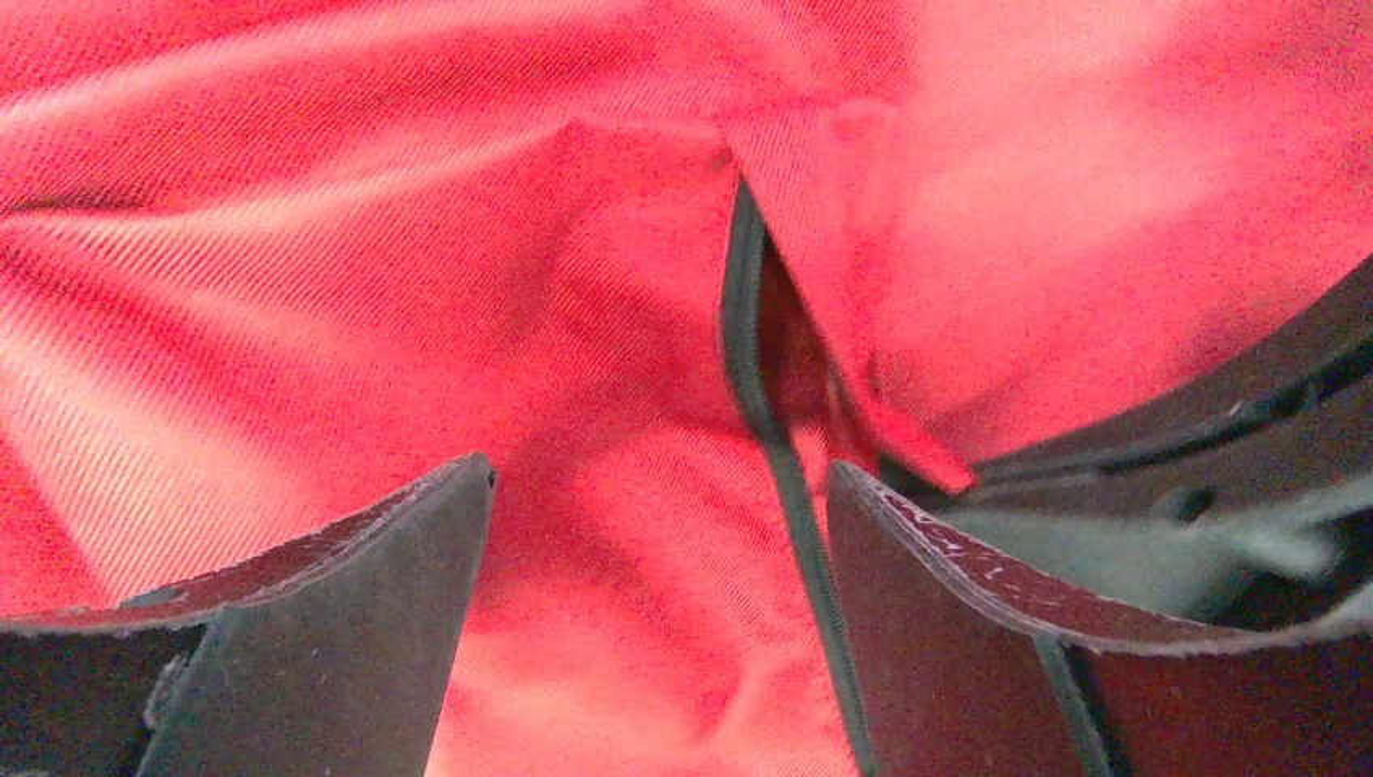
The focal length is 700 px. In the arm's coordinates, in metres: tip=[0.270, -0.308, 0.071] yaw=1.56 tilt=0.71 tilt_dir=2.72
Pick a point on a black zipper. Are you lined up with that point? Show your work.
Black zipper: pixel (745, 227)
Going straight down, the gripper lands at: (620, 432)
Error right in the picture ≈ 0.029 m
Error up in the picture ≈ 0.051 m
Picture right, in the arm's axes = (cos(yaw), sin(yaw)) = (cos(1.56), sin(1.56)) = (0.011, 1.000)
Picture up, in the arm's axes = (-sin(yaw), cos(yaw)) = (-1.000, 0.011)
Move = error right × picture right + error up × picture up = 0.029 × (0.011, 1.000) + 0.051 × (-1.000, 0.011) = (-0.051, 0.030) m
Target = tip + move = (0.270, -0.308) + (-0.051, 0.030) = (0.219, -0.278) m
Distance to move = √((-0.051)² + 0.030²) = 0.059 m
Lined up (within 0.02 m)? 0.059 ≥ 0.02, so no
